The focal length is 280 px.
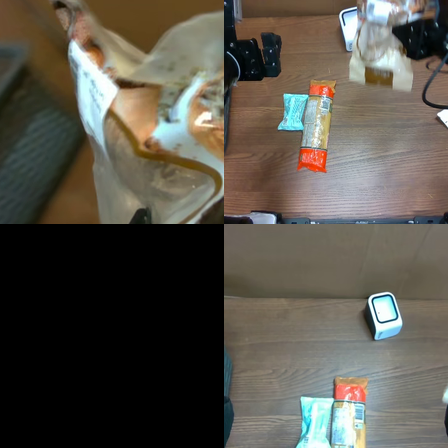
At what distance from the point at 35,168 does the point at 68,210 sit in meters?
0.124

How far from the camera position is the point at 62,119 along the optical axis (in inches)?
27.01

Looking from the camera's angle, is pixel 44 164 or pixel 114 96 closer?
pixel 114 96

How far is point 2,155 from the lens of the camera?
0.582 m

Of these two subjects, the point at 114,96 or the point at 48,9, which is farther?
the point at 48,9

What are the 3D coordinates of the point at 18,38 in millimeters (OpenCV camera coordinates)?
(-303, -243, 983)

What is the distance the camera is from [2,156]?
58.1cm

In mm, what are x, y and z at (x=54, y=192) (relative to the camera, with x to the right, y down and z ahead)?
(-139, 200, 705)

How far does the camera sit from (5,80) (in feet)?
1.787

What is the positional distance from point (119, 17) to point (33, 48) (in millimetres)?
474

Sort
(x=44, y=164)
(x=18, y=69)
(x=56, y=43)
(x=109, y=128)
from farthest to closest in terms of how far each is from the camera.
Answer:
(x=56, y=43), (x=44, y=164), (x=18, y=69), (x=109, y=128)

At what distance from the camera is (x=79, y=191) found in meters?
0.665

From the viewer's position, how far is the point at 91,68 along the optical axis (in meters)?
0.132

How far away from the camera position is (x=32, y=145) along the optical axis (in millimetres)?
632

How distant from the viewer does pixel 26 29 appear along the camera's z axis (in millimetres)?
991

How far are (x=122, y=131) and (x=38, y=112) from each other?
1.725 ft

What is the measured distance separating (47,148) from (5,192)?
12.5cm

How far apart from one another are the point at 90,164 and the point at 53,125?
130 mm

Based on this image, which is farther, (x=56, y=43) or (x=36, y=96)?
(x=56, y=43)

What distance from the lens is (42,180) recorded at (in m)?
0.668

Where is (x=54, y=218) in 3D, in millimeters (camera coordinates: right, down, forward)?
(-131, 247, 660)

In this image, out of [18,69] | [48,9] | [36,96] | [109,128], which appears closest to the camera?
[109,128]

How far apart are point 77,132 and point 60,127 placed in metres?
0.074
